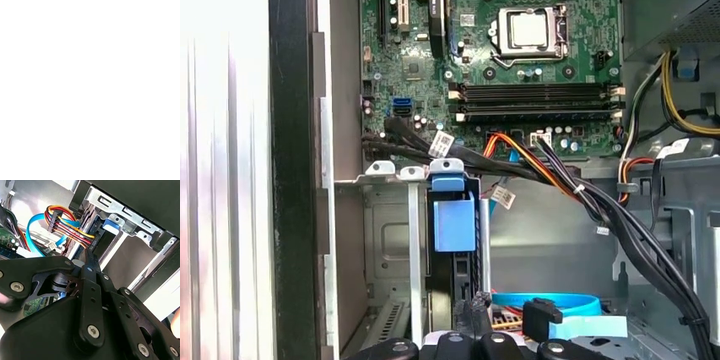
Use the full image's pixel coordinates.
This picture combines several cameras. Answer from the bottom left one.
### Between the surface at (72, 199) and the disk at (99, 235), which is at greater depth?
Of the pair the surface at (72, 199) and the disk at (99, 235), the one farther out is the disk at (99, 235).

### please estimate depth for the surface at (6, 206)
The camera sees the surface at (6, 206) at a depth of 10.7 inches.

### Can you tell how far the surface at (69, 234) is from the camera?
The distance between the lens and the surface at (69, 234) is 6.2 inches.

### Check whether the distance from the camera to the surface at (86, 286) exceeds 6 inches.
No.

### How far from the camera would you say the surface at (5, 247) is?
The distance between the lens and the surface at (5, 247) is 11.8 inches.

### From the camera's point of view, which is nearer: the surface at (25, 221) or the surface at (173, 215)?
Looking at the surface at (25, 221) and the surface at (173, 215), what sits nearer the lens is the surface at (173, 215).

